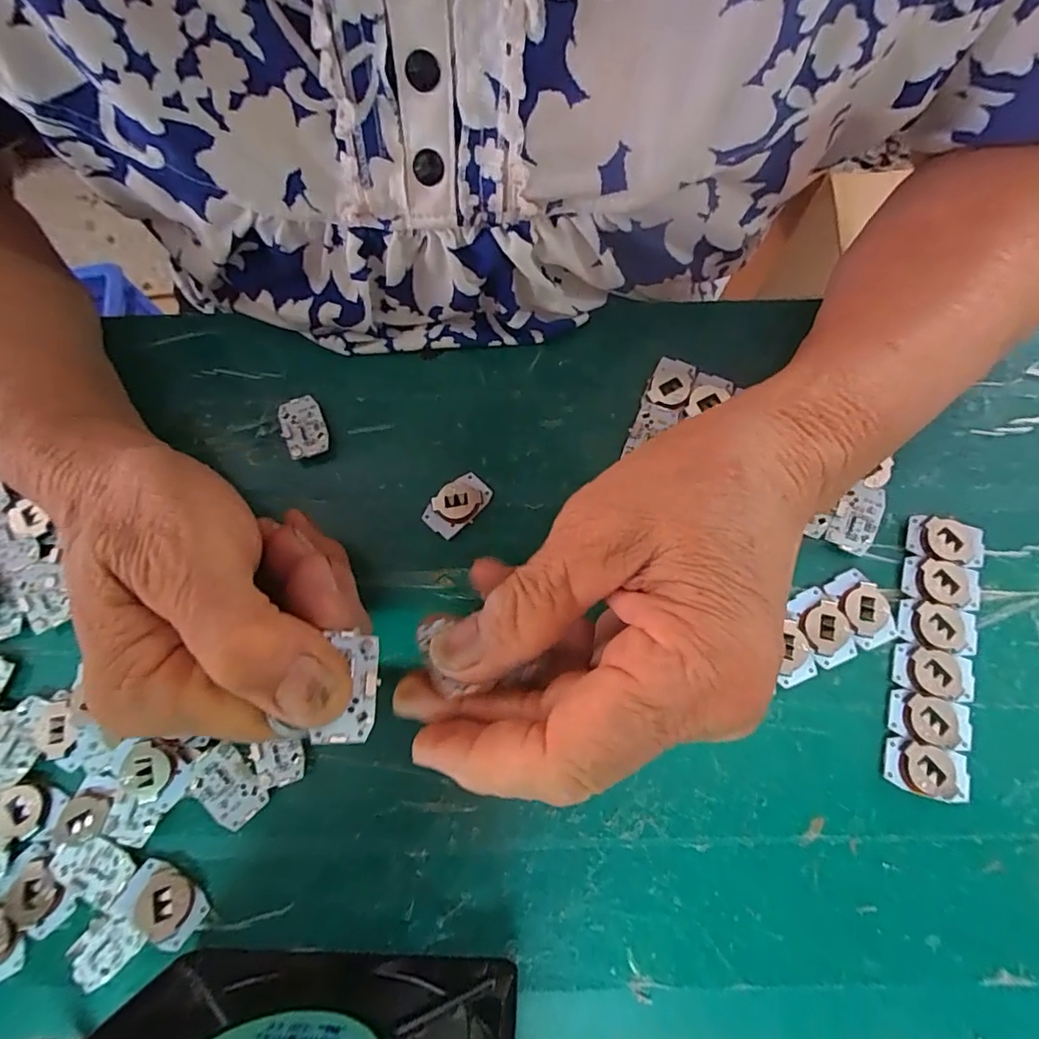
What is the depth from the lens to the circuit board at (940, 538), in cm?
22.4
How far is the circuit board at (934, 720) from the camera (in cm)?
20.7
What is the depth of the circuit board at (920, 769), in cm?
20.3
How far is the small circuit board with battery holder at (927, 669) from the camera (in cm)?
21.1
